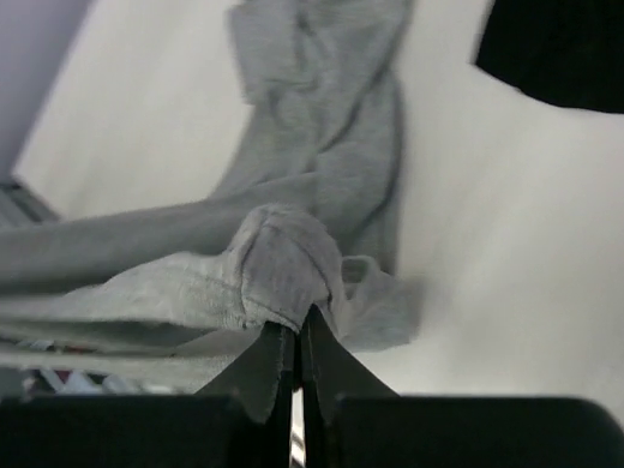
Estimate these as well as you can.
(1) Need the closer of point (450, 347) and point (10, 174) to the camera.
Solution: point (450, 347)
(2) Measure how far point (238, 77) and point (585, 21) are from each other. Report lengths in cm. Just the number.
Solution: 32.0
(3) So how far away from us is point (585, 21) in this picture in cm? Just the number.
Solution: 34.1
